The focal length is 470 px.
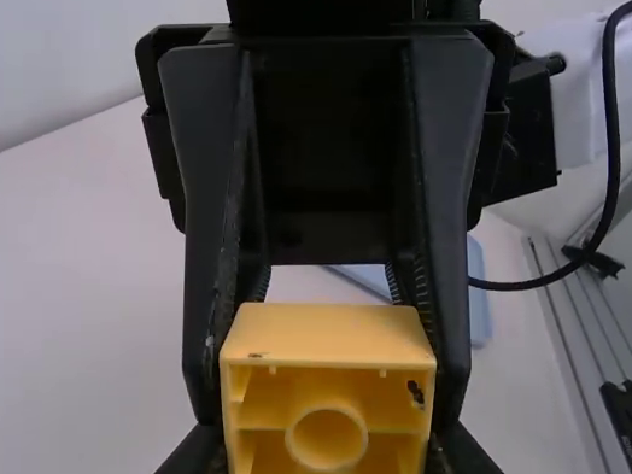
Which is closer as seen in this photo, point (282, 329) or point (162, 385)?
point (282, 329)

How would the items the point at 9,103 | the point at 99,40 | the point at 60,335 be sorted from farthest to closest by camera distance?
1. the point at 99,40
2. the point at 9,103
3. the point at 60,335

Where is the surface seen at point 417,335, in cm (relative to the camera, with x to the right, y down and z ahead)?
(1.6, 1.6, 7.5)

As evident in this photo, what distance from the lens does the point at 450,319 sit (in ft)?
0.24

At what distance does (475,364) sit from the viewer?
52.1 cm

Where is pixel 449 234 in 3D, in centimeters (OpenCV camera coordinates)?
(2.3, 0.0, 7.9)

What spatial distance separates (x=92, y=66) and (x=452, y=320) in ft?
2.00

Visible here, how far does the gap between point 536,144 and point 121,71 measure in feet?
1.89

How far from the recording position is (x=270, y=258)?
0.14m

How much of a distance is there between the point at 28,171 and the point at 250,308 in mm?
460

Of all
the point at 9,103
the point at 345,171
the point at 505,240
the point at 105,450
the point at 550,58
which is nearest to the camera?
the point at 345,171

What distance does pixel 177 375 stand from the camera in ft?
1.15

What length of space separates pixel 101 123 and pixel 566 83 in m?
0.53

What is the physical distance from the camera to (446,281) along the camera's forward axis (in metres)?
0.07

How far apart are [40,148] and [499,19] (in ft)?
2.12

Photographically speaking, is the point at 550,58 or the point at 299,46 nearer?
the point at 299,46

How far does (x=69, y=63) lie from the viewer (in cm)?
52.3

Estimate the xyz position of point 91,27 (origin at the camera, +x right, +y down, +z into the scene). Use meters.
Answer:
(-0.251, -0.234, 0.530)

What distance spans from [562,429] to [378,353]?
1.756ft

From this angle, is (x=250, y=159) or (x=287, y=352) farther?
(x=250, y=159)

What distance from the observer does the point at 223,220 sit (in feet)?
0.26

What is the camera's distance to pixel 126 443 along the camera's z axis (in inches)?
11.61

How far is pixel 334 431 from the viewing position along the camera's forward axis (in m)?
0.07
